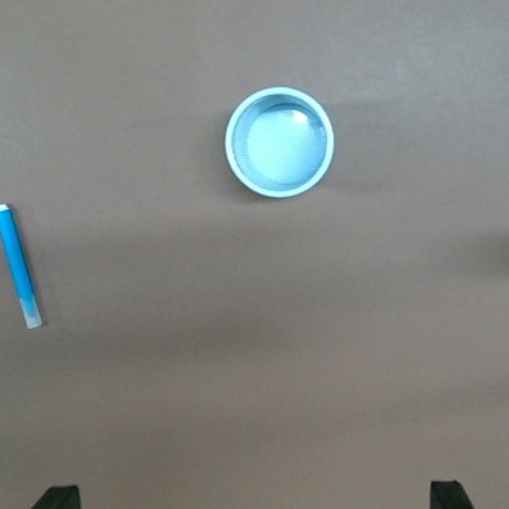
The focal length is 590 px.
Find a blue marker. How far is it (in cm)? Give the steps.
Location: (2, 213)
Edges: (0, 206), (36, 326)
Size in pixels = sqrt((36 - 0)^2 + (326 - 206)^2) = 125 px
Real size: about 13.1 cm
Distance = focal length * real size / size in pixels = 590 * 13.1 / 125 = 61.8 cm
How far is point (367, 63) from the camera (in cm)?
56.8
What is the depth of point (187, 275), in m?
0.62
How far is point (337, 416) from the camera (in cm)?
65.3
